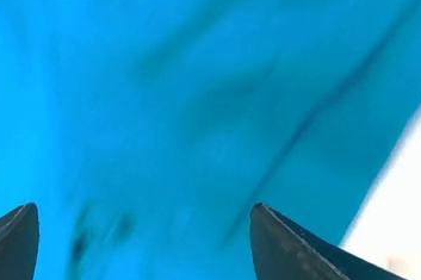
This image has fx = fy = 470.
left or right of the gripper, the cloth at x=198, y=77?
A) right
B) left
A

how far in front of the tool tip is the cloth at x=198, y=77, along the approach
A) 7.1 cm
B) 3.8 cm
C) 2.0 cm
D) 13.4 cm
A

